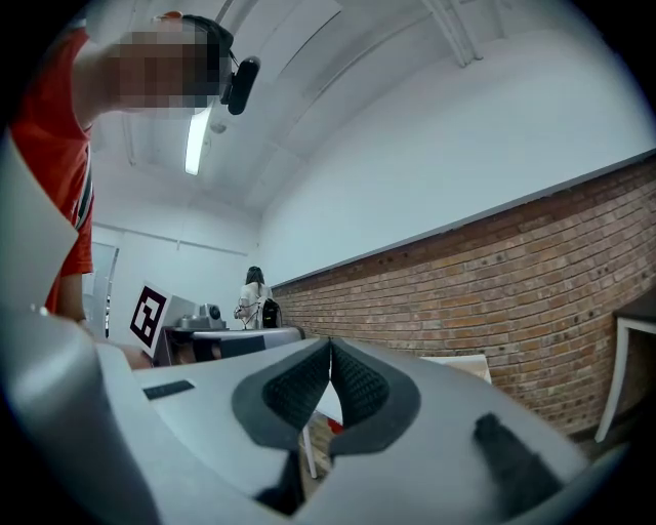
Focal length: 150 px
Between the spot at pixel (246, 234) and the spot at pixel (236, 305), which is nearer the lens?
Options: the spot at pixel (246, 234) | the spot at pixel (236, 305)
-> the spot at pixel (236, 305)
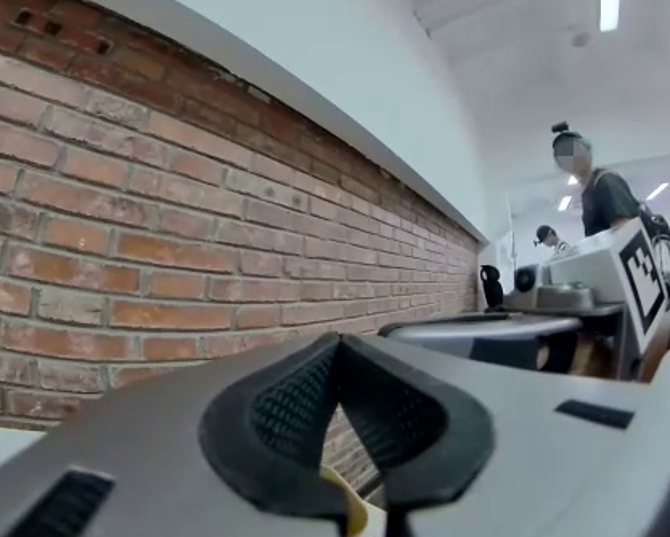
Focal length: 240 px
Between the spot at pixel (453, 65) and the spot at pixel (180, 364), which is nearer the lens?
Options: the spot at pixel (453, 65) | the spot at pixel (180, 364)
-> the spot at pixel (180, 364)
